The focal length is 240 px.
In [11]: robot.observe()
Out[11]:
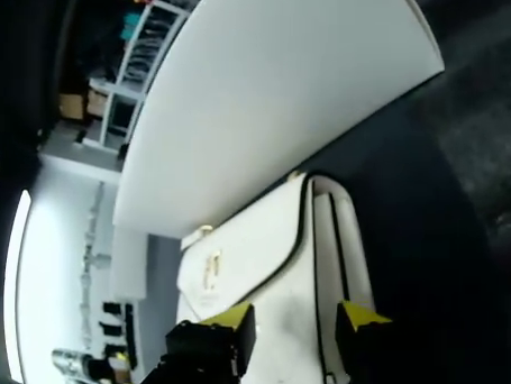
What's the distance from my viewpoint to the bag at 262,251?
13.2 cm.

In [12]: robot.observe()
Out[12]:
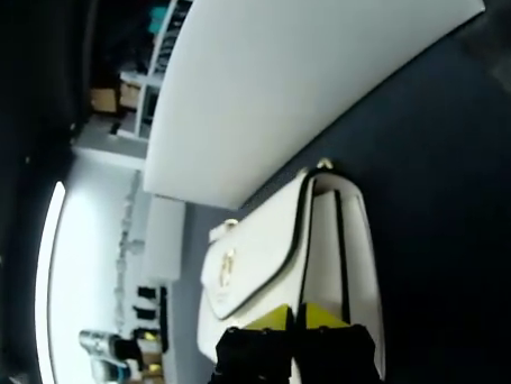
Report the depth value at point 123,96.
291.1 cm.

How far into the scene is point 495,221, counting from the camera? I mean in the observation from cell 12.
6.5 cm.

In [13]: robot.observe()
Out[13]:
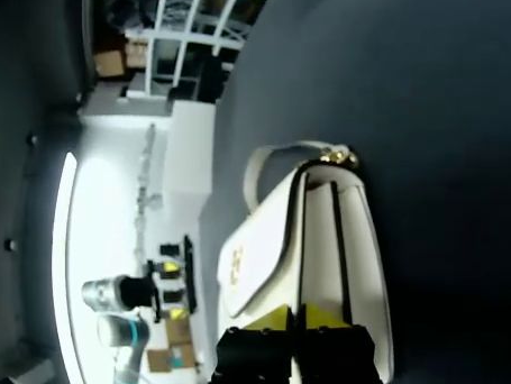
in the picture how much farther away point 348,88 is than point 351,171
2.6 cm.

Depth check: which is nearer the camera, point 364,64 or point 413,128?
Point 413,128.

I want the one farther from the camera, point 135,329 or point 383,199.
Point 135,329.

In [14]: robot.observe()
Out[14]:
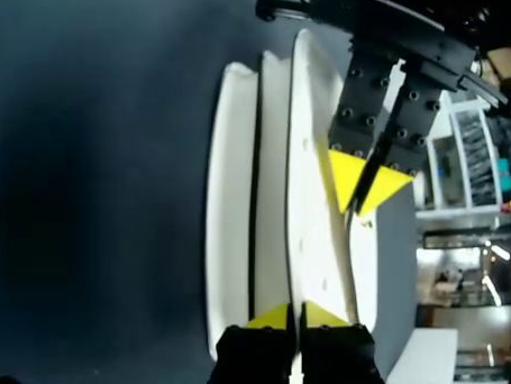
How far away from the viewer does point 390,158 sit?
11.6 cm.

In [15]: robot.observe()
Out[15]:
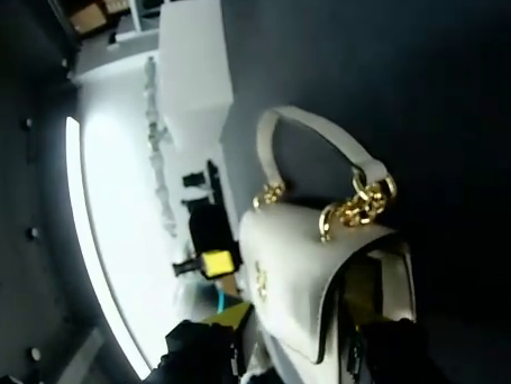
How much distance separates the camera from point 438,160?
7.7 cm.

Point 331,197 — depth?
17.1 cm.

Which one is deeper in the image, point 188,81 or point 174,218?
Point 174,218.

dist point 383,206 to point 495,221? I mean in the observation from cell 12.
7.0 cm.

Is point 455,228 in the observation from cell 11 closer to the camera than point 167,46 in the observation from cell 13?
Yes.

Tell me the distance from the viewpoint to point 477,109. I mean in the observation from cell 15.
5.3 cm.

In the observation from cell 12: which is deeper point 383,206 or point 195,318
Point 195,318.

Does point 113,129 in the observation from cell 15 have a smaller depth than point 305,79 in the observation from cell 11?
No.

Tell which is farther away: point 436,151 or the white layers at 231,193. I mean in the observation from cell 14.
Point 436,151.

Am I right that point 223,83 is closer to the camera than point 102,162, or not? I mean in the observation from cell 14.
No.

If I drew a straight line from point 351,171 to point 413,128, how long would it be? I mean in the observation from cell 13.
4.6 cm.

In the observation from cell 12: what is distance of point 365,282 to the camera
11.5 cm.

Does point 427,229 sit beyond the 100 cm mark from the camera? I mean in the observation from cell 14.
Yes.

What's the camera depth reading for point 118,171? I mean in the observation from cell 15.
233.3 cm.

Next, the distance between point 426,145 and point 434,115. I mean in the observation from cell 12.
2.1 cm.

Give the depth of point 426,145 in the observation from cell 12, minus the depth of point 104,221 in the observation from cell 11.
-231.7 cm.

